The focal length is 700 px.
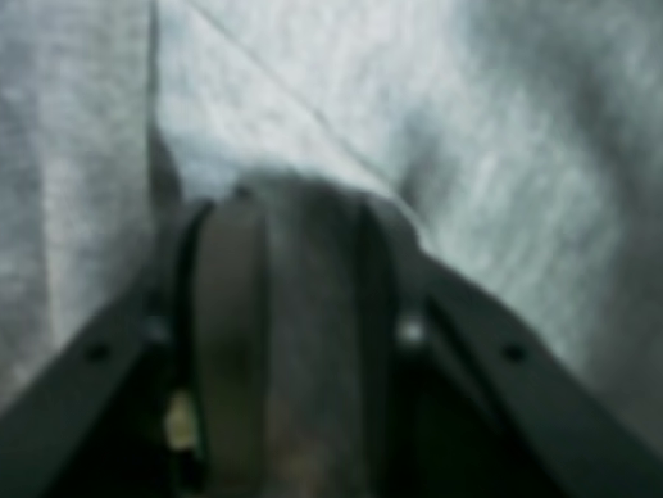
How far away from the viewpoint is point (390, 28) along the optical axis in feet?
0.348

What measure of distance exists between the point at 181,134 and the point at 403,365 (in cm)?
4.8

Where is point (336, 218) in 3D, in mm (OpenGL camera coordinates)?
(1, 4, -106)

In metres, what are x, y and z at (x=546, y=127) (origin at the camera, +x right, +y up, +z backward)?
(0.033, 0.018, -0.109)

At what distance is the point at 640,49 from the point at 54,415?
0.308 feet

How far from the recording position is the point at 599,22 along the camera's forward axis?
4.24 inches

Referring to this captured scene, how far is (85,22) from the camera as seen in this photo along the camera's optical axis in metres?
0.101

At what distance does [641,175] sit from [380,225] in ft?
0.133

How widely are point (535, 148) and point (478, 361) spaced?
4.4 centimetres

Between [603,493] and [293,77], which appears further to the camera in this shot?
[293,77]

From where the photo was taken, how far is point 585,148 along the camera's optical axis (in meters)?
0.108

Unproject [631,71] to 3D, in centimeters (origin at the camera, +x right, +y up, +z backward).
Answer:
(4.4, 2.6, -10.7)

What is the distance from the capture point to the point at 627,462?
0.208ft

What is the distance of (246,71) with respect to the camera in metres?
0.104

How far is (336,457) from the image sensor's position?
100 millimetres

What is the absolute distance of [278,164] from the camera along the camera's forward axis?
10.5 cm

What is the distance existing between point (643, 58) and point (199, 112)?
6.6cm

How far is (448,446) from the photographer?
0.268ft

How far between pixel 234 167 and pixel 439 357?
0.043 m
